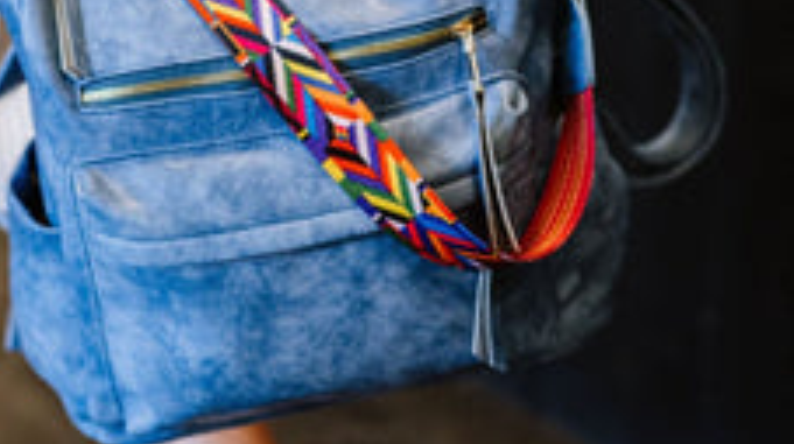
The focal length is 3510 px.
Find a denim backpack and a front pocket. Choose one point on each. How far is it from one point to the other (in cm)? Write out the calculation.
Denim backpack: pixel (295, 96), depth ≈ 178.2 cm
Front pocket: pixel (274, 274), depth ≈ 181.0 cm
Gap in the image plane ≈ 9.2 cm
Depth gap = 181.0 - 178.2 = 2.8 cm
Total distance = √(gap in the image plane² + depth gap²) = √(9.2² + 2.8²) = 9.6 cm
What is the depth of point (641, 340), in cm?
258.8
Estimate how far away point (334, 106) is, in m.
1.778
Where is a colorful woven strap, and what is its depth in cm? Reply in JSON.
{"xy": [316, 71], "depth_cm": 177.8}
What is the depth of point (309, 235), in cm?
180.5
